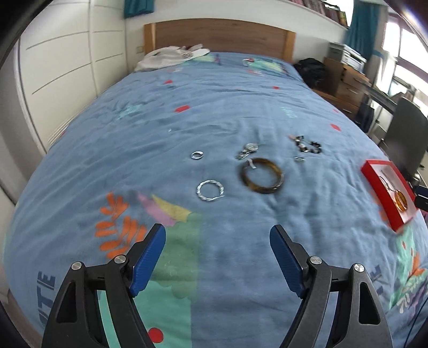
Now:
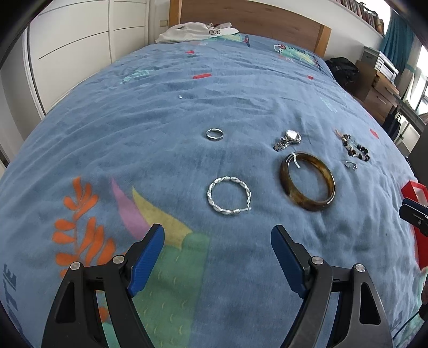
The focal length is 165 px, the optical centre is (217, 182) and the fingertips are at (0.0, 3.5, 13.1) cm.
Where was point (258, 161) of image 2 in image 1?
[226, 168]
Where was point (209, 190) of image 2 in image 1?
[198, 189]
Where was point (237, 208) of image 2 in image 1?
[215, 196]
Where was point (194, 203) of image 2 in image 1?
[190, 197]
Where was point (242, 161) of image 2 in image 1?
[216, 170]
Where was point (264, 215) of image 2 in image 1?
[232, 198]
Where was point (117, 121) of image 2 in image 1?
[128, 153]
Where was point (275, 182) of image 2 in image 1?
[238, 179]
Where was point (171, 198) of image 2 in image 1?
[177, 196]
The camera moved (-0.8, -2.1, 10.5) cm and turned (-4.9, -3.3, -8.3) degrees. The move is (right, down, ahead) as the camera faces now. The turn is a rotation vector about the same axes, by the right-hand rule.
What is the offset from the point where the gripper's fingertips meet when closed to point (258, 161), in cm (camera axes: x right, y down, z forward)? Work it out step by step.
Same point in image 1: (226, 168)
Lens distortion: too large to triangulate
Depth ≈ 17.2 cm
Right of the camera ≈ 4.5 cm
Down from the camera ≈ -2.2 cm
From the fingertips = (right, down, depth) − fingertips = (4.5, -2.2, 17.2) − (0.0, 3.5, 13.1) = (4.5, -5.7, 4.1) cm
Between the fingers? no
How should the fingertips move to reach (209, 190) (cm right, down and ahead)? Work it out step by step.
Same point in image 1: (198, 189)
Lens distortion: small
Corrected for the turn = (198, 189) rotated by (4.9, 3.3, 8.3) degrees = (208, 173)
Disparity in y = 173 − 190 = -17 px
Pixels from centre = 173 − 182 = -9 px
Depth = (focal length × move down − pixels from centre × move ahead) / disparity = (165 × (-2.1) − (-9) × 10.5) / (-17) = (-346.5 − (-94.5)) / (-17) = -252 / (-17) = 14.8 cm
Right of the camera = (x − centre x) × depth / focal length = (209 − 217) × 14.8 / 165 = -0.7 cm
Down from the camera = (y − centre y) × depth / focal length = (190 − 182) × 14.8 / 165 = 0.7 cm
From the fingertips = (right, down, depth) − fingertips = (-0.7, 0.7, 14.8) − (0.0, 3.5, 13.1) = (-0.7, -2.8, 1.7) cm
Between the fingers? no
